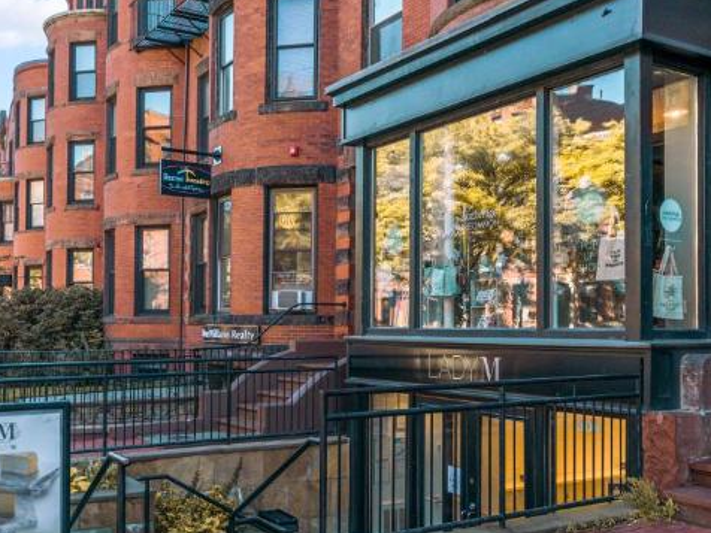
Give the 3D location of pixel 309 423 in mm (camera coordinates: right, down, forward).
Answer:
(-590, 2035, 11538)

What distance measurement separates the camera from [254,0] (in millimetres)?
15942

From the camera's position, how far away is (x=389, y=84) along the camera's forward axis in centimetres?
1114

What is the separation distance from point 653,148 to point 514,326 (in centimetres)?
236

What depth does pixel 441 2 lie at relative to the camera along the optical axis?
11.1 m

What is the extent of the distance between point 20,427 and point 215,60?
42.4 feet

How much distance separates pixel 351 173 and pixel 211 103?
4.46 metres

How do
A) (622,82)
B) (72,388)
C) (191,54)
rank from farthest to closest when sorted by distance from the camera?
(191,54)
(72,388)
(622,82)

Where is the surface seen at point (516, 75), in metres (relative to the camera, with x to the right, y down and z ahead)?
(1.59, -1.88, 8.99)

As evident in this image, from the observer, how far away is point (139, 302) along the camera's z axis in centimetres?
2078

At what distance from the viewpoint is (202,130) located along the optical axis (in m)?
19.7

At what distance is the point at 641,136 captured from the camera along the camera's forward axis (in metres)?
7.59

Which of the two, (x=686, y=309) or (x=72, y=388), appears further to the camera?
(x=72, y=388)

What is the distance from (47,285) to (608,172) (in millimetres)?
22877

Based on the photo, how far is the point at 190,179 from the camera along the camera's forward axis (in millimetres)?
16618

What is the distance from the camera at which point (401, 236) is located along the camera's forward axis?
11.3m

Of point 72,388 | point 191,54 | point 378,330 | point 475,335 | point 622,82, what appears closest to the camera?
point 622,82

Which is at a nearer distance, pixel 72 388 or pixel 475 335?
pixel 475 335

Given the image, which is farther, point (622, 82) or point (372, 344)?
point (372, 344)

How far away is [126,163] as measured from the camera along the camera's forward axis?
21218 mm

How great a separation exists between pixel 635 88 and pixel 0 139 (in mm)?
40242

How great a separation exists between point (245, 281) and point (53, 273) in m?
13.2

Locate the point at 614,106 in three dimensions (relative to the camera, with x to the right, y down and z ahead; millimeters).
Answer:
(2319, -1424, 8126)
